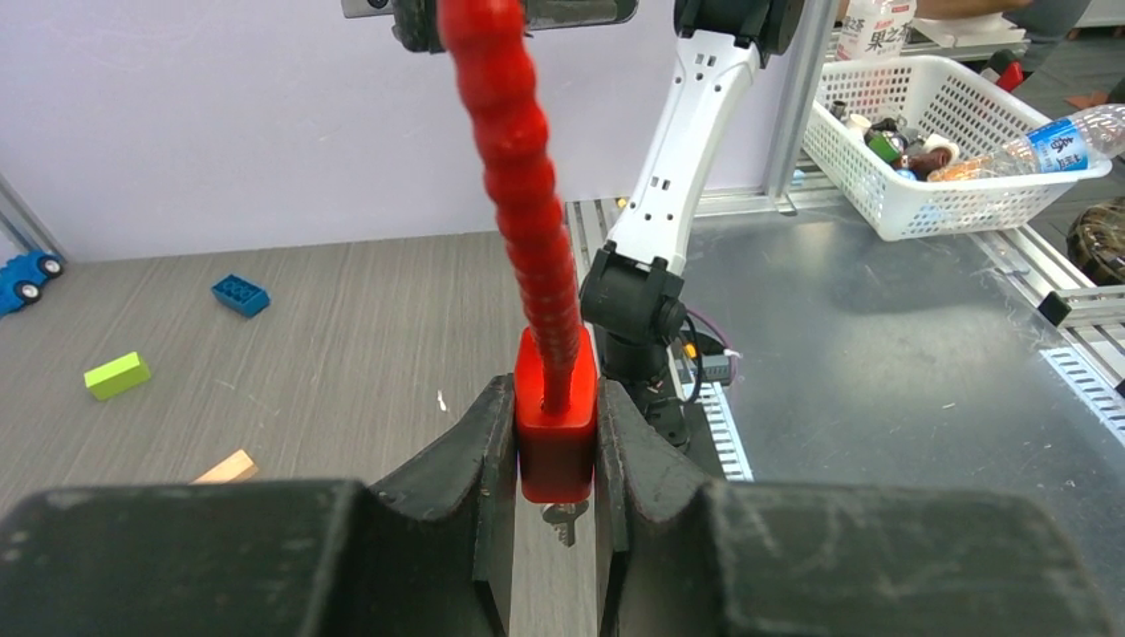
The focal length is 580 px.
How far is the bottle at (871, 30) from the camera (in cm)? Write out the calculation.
Actual size ≈ 9.5 cm
Opposite edges: (843, 30), (909, 30)
Size in the image = 909 − 843 = 66 px
Depth = focal length × actual size ÷ size in the image = 580 × 9.5 ÷ 66 = 83.5 cm
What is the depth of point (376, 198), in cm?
77.0
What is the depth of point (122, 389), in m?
0.602
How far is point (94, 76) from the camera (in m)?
0.637
